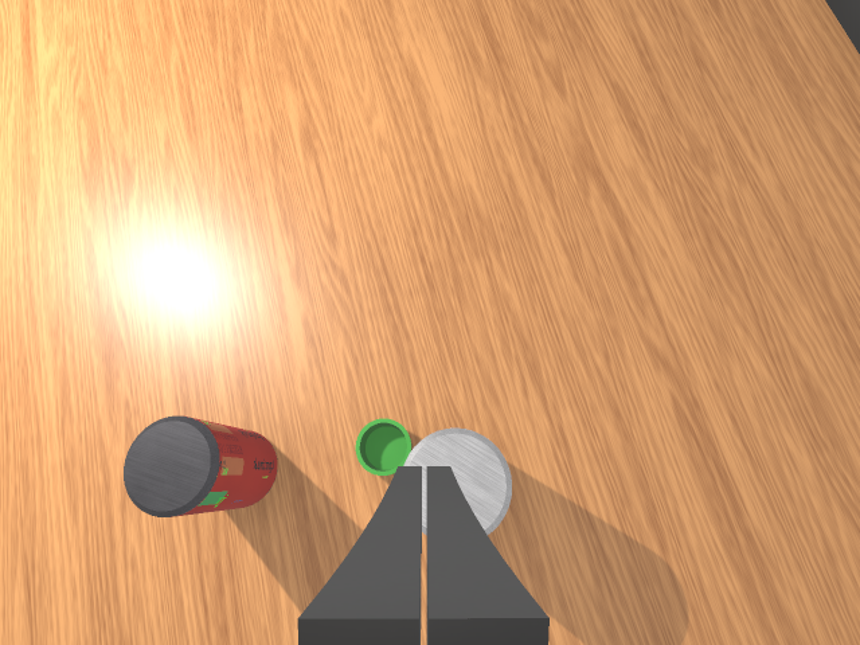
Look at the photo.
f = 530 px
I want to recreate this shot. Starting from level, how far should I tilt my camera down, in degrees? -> 73°.
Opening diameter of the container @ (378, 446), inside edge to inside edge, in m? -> 0.040 m.
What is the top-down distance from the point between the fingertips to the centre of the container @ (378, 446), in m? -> 0.067 m.
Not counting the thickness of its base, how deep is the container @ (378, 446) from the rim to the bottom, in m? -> 0.017 m.
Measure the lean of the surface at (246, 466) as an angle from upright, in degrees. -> 0°.
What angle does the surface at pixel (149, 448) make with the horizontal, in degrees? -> 0°.
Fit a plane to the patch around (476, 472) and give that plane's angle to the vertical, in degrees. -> 90°.
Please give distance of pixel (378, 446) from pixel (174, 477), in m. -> 0.167 m.
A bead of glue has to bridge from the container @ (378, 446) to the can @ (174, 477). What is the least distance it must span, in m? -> 0.073 m.
